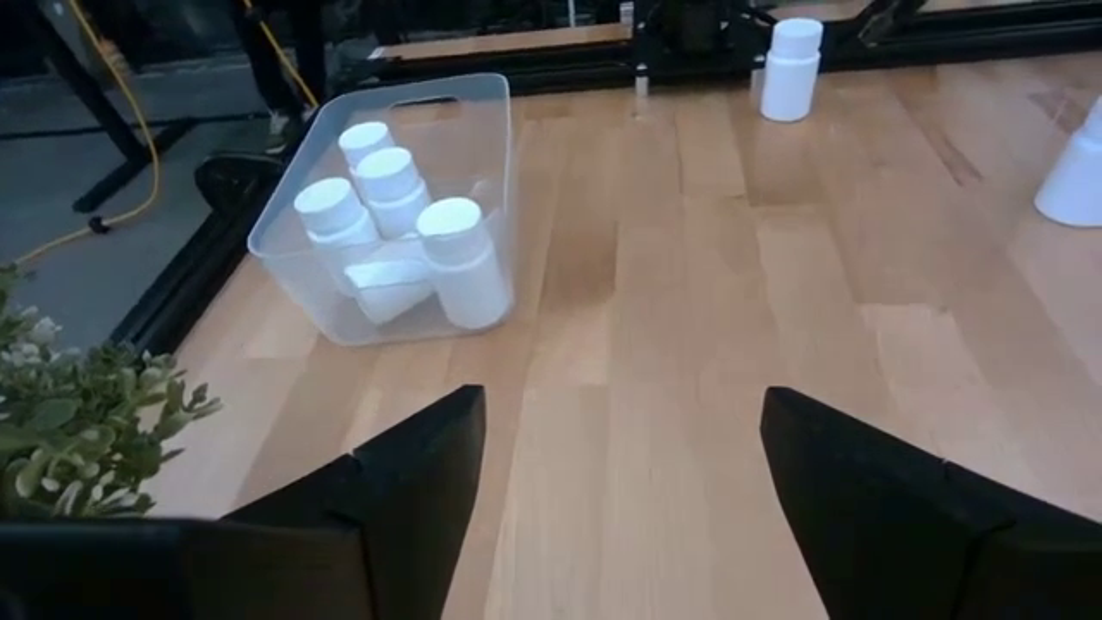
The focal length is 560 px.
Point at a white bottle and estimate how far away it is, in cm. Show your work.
Location: (798, 33)
Endpoints: (767, 65), (816, 73)
Apparent size = √((816 − 767)² + (73 − 65)²) = 50 px
Actual size ≈ 3.8 cm
Distance = focal length × actual size / apparent size = 560 × 3.8 / 50 = 42.6 cm
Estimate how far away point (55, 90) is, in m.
3.29
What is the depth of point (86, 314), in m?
1.75
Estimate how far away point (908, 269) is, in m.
0.33
